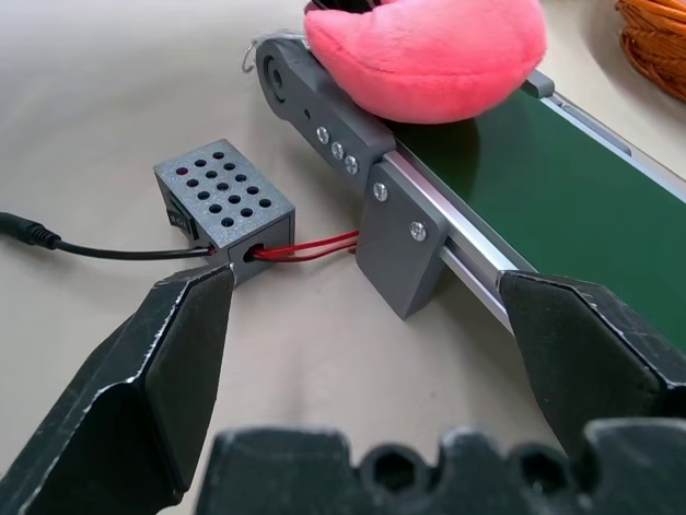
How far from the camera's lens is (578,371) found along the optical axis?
7.3cm

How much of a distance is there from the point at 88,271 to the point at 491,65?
188mm

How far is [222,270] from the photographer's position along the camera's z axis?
9.2 cm

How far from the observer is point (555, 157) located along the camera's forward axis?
17.8 centimetres

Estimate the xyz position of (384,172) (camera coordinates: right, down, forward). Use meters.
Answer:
(0.016, -0.033, 0.168)

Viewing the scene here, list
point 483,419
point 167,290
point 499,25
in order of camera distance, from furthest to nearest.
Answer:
point 483,419 → point 499,25 → point 167,290

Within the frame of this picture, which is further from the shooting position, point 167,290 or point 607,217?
point 607,217

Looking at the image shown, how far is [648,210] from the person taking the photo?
0.538 feet

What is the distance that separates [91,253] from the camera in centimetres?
18.4

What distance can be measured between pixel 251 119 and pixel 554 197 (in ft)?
0.611

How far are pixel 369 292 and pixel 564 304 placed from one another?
0.442ft

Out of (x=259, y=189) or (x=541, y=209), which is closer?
(x=541, y=209)

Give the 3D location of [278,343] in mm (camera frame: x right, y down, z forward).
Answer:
(-28, 37, 186)

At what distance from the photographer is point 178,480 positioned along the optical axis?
67mm

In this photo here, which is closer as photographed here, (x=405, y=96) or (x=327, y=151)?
(x=405, y=96)

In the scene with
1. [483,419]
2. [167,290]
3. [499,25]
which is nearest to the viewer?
[167,290]

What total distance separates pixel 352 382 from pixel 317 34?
5.39 inches

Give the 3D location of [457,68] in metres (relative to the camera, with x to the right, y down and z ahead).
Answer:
(0.039, -0.064, 0.144)

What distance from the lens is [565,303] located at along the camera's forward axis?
0.075 meters

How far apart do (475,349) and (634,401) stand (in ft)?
0.449

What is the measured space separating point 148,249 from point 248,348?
71mm

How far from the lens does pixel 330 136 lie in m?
0.186

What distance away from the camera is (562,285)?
0.077 meters
